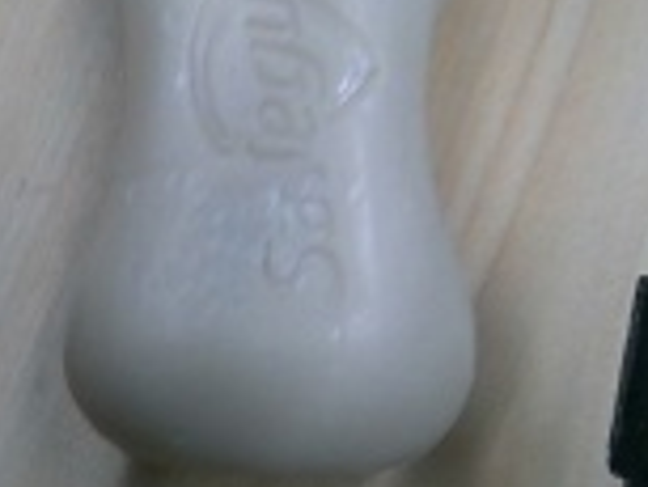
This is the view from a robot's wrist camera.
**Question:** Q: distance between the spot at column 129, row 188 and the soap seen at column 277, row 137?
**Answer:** Roughly 1.9 cm.

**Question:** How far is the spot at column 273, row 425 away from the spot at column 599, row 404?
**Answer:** roughly 5.3 cm

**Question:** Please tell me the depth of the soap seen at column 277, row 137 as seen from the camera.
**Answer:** Looks like 11.0 cm.

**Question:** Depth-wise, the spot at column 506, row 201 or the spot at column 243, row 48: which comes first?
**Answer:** That's the spot at column 243, row 48.

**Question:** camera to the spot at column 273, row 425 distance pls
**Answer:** The depth is 10.6 cm.

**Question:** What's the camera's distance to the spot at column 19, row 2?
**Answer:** Depth: 14.9 cm.

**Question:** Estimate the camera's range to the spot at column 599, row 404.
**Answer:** Roughly 13.5 cm.

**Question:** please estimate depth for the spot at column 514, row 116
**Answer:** Somewhere near 14.5 cm.

